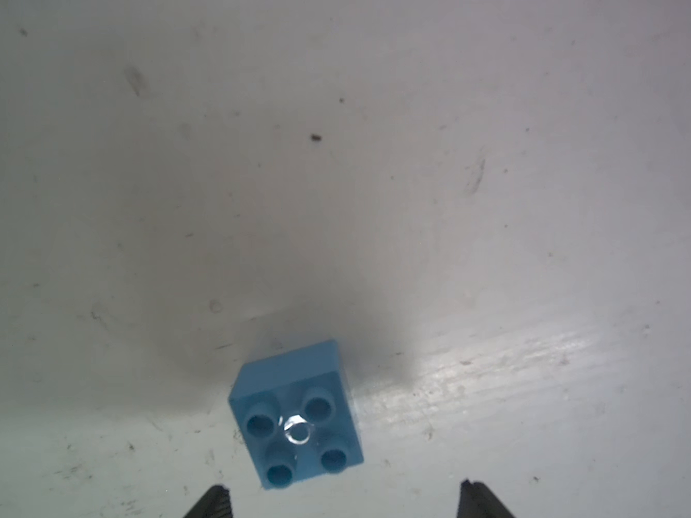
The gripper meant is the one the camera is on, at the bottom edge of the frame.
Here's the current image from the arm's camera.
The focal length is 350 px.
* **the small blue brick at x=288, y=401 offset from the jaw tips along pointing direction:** 12 millimetres
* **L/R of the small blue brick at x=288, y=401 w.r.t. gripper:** left
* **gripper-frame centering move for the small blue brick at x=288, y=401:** 17 millimetres to the left; 23 millimetres up
